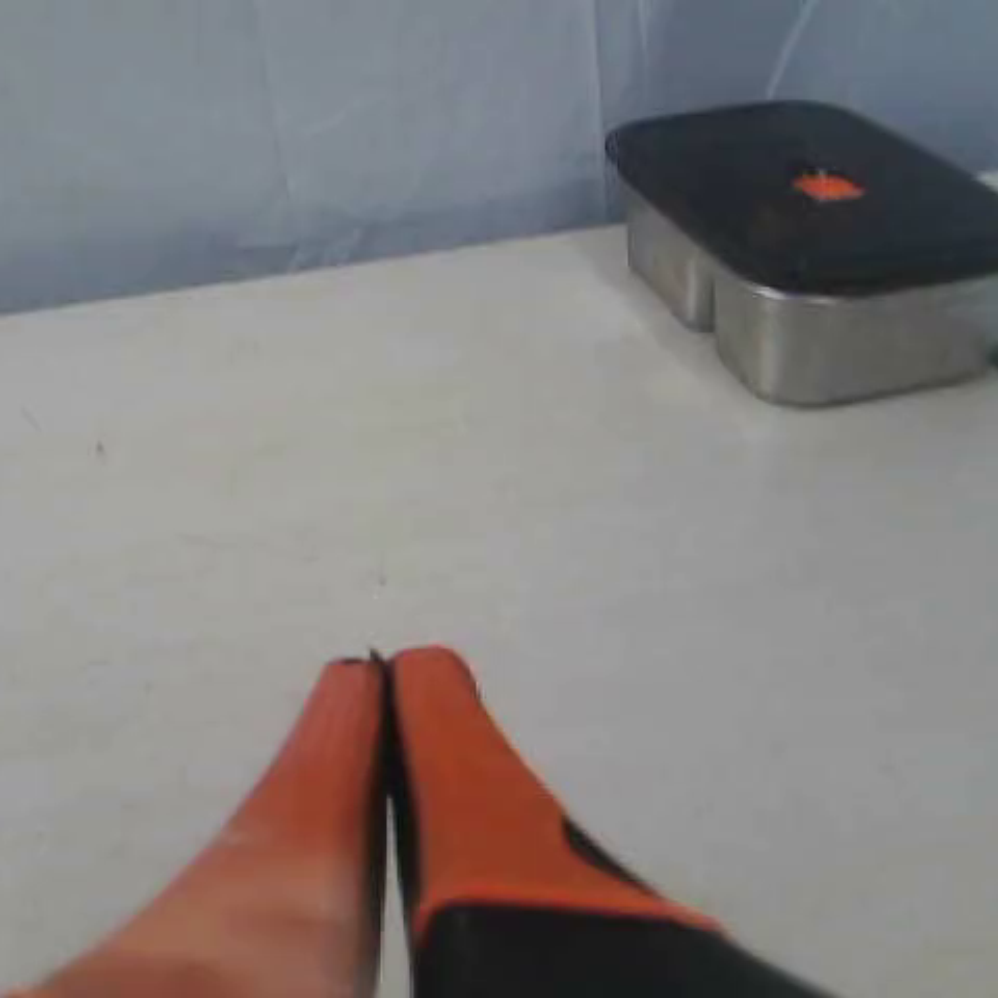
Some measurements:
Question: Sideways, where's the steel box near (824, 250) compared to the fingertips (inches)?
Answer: Should be 8.3 in to the right.

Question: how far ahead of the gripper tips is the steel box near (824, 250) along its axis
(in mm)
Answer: Close to 388 mm.

